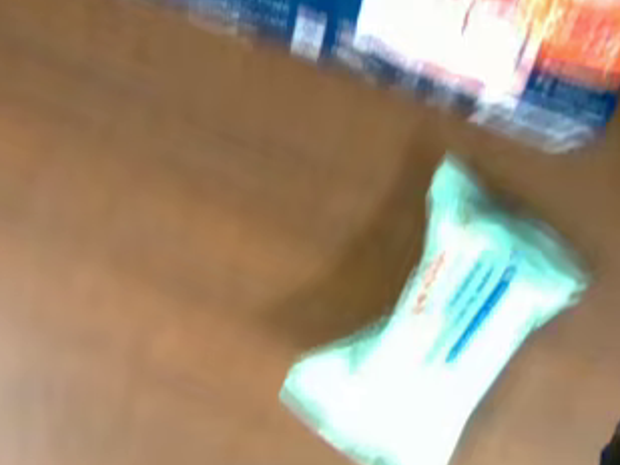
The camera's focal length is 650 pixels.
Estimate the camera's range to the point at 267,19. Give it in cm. 28.6 cm
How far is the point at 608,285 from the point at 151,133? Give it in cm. 23.3 cm
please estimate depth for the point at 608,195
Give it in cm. 31.8 cm
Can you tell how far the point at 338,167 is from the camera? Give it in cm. 31.6 cm
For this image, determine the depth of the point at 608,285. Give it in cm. 31.8 cm
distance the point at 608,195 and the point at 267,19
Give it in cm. 18.3 cm
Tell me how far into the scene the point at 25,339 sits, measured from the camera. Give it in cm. 31.4 cm
